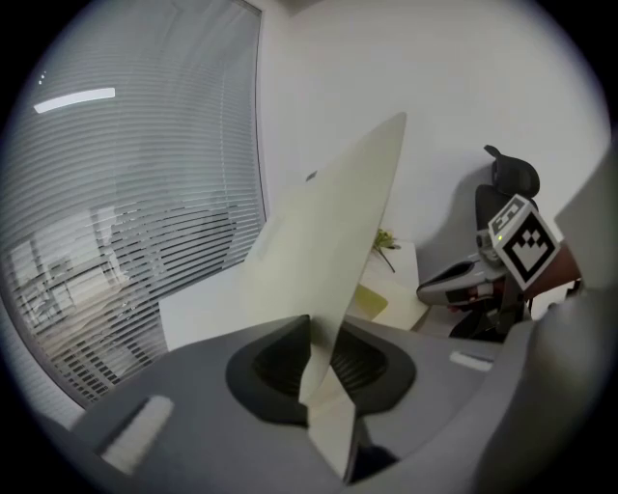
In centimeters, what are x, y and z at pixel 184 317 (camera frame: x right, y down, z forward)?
(-29.3, 17.2, 25.8)

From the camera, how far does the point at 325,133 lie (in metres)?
0.622

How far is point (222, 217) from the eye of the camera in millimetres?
505

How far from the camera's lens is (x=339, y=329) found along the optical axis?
0.088 m

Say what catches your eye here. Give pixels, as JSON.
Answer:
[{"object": "lid", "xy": [333, 240]}]

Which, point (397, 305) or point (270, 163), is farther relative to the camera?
point (270, 163)

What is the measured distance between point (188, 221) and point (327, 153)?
67.4cm

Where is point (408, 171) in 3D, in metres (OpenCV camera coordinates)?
(0.413, -0.309, 0.500)

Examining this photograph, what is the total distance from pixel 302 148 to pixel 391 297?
2.608ft

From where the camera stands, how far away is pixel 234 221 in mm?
547

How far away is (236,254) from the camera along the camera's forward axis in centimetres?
56.7

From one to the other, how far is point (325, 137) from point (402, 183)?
1.412ft

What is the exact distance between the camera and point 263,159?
0.577m

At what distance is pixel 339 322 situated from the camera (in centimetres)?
9.0

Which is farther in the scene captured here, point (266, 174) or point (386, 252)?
point (266, 174)

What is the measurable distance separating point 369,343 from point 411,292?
21.3 centimetres

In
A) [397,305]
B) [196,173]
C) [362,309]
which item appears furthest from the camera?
[196,173]

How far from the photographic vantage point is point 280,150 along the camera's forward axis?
0.639 meters
